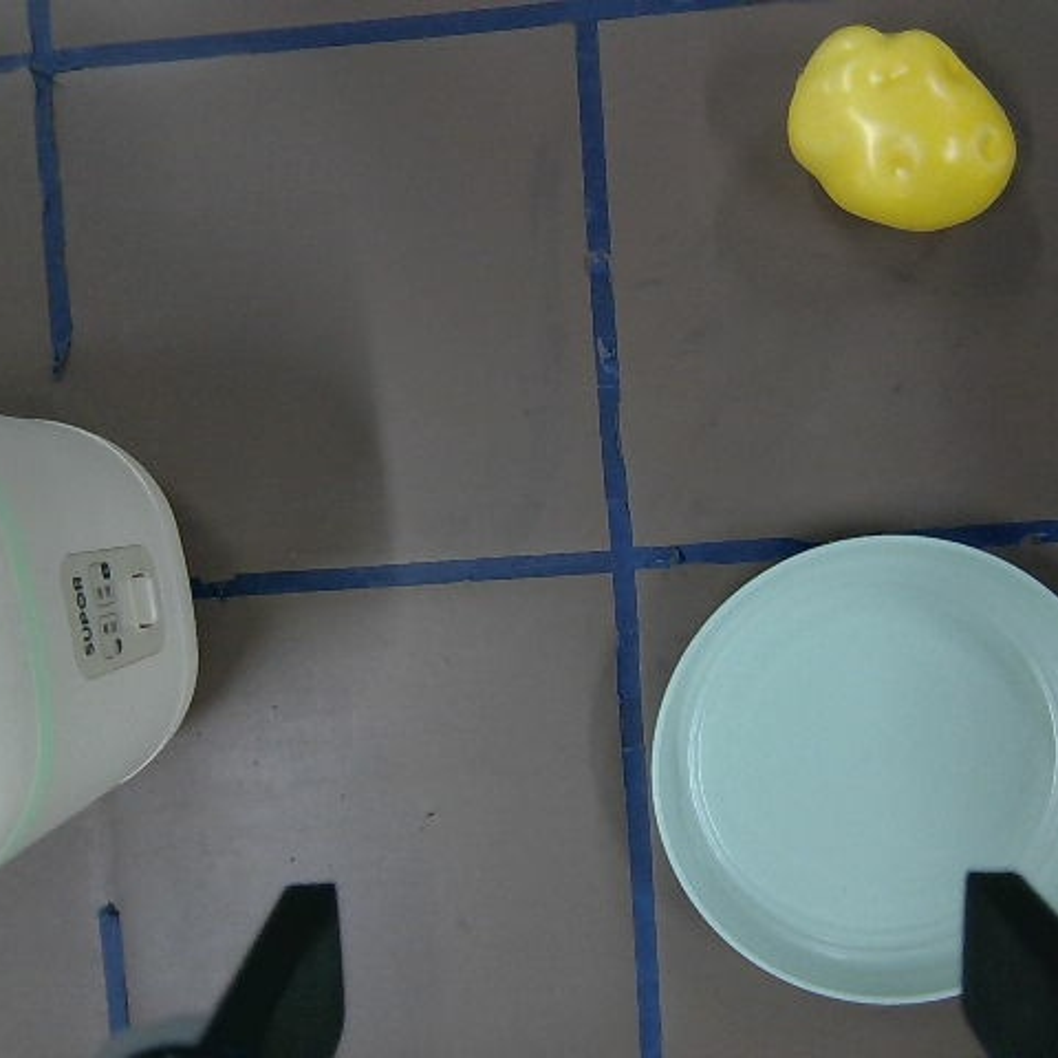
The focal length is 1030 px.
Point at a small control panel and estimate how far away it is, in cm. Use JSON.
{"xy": [109, 613], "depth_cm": 36.2}
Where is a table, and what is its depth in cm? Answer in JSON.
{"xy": [873, 375], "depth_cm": 45.0}
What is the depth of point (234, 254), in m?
0.461
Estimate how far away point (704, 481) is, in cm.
45.6
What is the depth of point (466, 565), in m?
0.463
